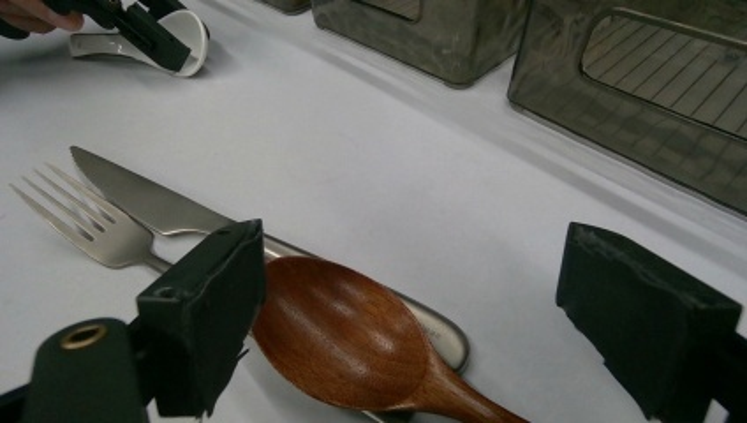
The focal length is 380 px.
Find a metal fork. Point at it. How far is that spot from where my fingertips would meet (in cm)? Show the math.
Where the fingertips would meet: pixel (403, 233), depth ≈ 11.2 cm
Metal fork: pixel (110, 237), depth ≈ 17.2 cm
Ahead = object depth - fingertip depth = 17.2 - 11.2 = 6.0 cm
Right of the fingertips ≈ -12.8 cm
Down from the fingertips ≈ 0.5 cm
Distance = sqrt(ahead^2 + right^2 + down^2) = sqrt(6.0^2 + (-12.8)^2 + 0.5^2) = 14.1 cm
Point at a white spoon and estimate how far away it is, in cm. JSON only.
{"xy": [182, 23], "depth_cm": 26.7}
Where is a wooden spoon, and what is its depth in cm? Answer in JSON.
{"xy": [340, 339], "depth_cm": 12.2}
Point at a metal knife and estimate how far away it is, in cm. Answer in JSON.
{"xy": [157, 207], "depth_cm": 18.0}
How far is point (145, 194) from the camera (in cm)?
18.6
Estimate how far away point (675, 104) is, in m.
0.156
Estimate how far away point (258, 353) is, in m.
0.136
